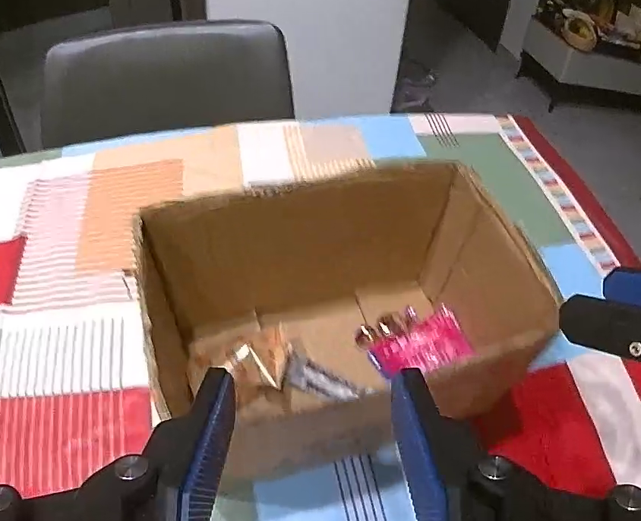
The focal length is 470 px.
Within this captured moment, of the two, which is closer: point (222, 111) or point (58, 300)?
point (58, 300)

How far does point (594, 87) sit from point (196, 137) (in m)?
2.300

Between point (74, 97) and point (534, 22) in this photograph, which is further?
point (534, 22)

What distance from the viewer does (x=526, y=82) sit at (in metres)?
2.330

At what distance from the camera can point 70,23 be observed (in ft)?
8.350

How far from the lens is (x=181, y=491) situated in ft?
0.236

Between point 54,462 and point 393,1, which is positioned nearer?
point 54,462

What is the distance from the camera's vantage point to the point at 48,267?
16.78 inches

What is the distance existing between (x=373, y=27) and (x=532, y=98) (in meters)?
1.340

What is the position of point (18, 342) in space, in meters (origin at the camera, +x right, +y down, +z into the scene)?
(-0.283, 0.077, 0.369)

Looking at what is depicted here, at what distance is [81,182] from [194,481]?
529mm

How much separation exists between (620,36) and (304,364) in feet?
8.278

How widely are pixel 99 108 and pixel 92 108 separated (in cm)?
1.1

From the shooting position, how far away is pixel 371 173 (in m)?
0.313

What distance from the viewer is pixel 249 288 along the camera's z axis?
36.3 cm

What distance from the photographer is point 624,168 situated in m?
1.891

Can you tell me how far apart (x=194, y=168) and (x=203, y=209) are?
272 mm

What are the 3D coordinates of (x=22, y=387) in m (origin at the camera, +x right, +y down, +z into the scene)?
(-0.263, 0.112, 0.341)

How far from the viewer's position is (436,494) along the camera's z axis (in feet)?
0.242

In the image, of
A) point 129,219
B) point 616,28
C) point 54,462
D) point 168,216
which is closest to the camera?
point 168,216

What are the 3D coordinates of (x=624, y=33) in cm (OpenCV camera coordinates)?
(165.0, -122.3, 191.2)

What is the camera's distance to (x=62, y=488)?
11.46 inches

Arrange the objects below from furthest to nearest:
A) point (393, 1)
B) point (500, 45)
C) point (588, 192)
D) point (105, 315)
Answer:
point (500, 45)
point (393, 1)
point (588, 192)
point (105, 315)
